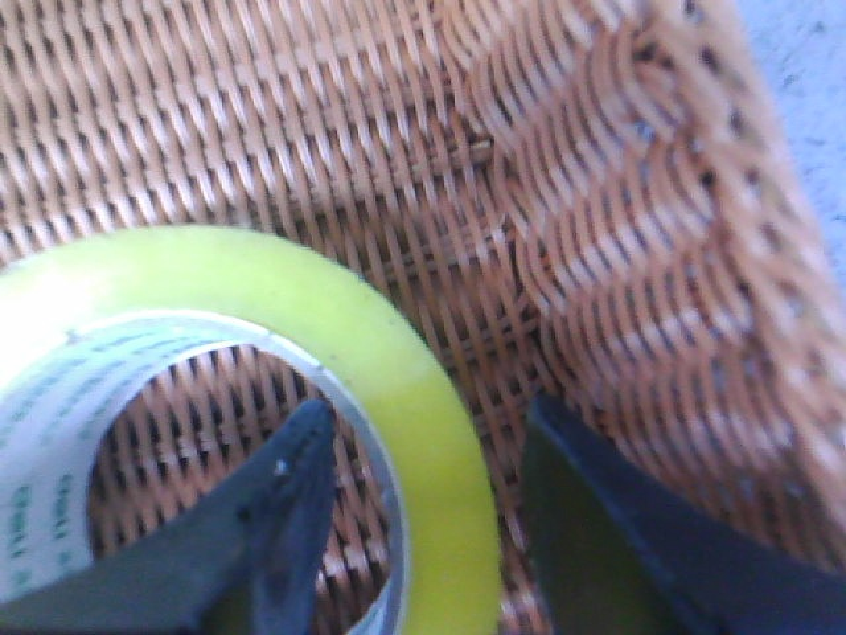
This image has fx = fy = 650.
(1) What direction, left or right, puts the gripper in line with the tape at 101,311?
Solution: left
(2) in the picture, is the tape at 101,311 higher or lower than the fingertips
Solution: higher
